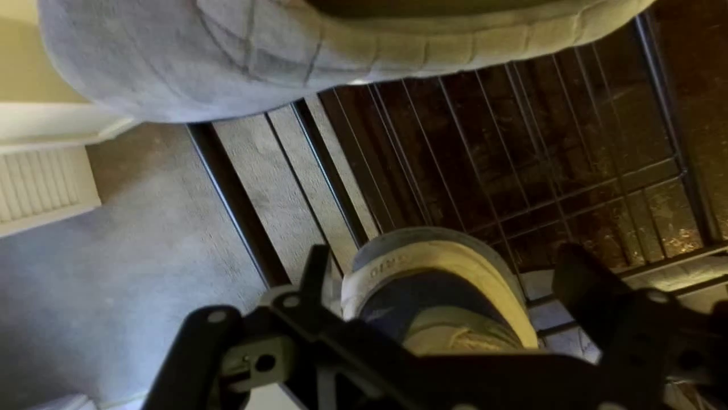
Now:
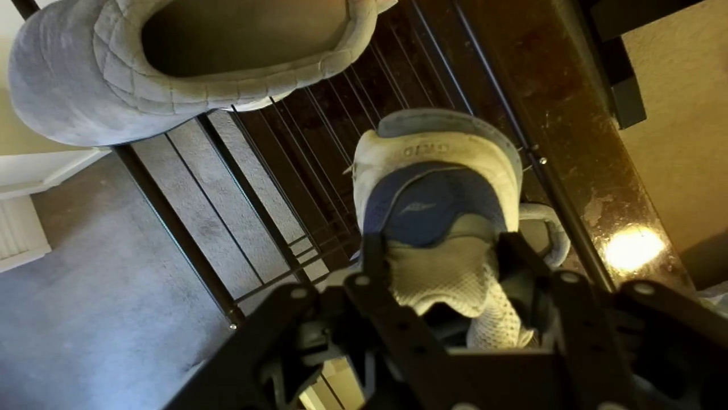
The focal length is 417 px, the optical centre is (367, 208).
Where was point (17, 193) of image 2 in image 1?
[72, 143]
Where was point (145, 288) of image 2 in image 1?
[189, 255]
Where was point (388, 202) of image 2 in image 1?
moved
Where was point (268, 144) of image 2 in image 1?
[355, 127]
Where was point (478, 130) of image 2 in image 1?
moved
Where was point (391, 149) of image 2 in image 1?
moved
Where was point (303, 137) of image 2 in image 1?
[400, 123]
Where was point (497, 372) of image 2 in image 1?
on the gripper
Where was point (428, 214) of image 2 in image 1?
moved
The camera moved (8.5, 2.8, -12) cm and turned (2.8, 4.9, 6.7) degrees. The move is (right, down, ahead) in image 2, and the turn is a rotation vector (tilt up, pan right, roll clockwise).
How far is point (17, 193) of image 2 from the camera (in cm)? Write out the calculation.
In image 1: (72, 143)
Lens distortion: small
Without the rotation = (72, 143) rotated by (-2.8, -4.9, -6.7) degrees = (12, 199)
Shift in y = 199 - 193 = 6 px, too small to triangulate
Estimated depth ~ 154.8 cm
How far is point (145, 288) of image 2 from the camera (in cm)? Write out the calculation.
In image 1: (189, 255)
Lens distortion: small
Without the rotation = (189, 255) rotated by (-2.8, -4.9, -6.7) degrees = (152, 302)
Shift in y = 302 - 288 = 14 px
Pixels from centre = 302 - 208 = 94 px
Depth = (focal length * move down - pixels from centre * move ahead) / shift = (417 * 2.8 - 94 * (-12)) / 14 = (1167.6 - (-1128)) / 14 = 2295.6 / 14 = 164.0 cm
